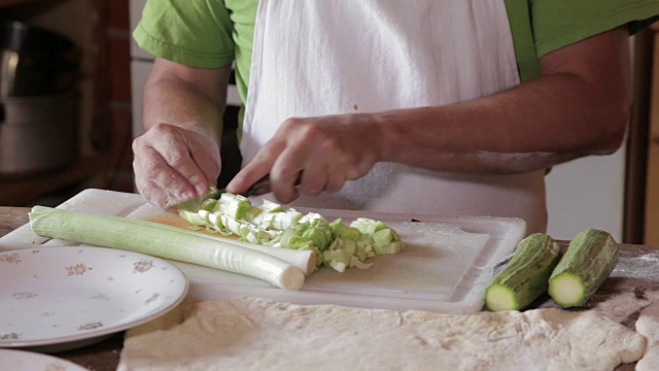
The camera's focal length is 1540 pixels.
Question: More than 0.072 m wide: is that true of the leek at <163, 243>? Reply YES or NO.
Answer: NO

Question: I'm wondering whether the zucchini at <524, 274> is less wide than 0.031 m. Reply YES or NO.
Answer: NO

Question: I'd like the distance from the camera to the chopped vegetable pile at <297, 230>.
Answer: about 1.72 m

